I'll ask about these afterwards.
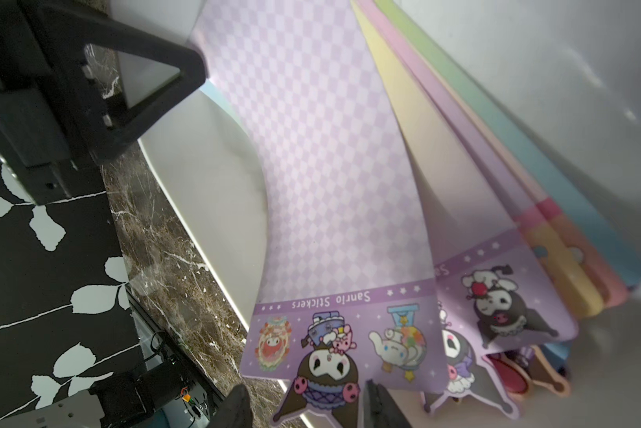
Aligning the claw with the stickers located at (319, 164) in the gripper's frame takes 0.007 metres to the right and 0.058 metres up.
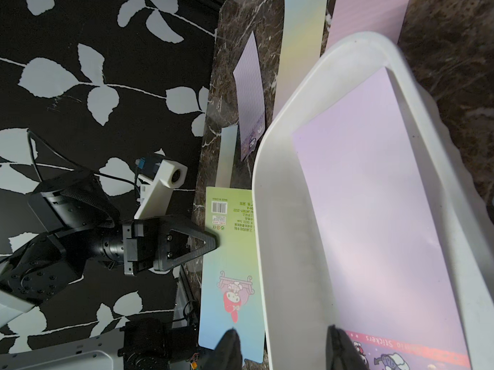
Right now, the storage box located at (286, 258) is 0.120 metres from the gripper tips.
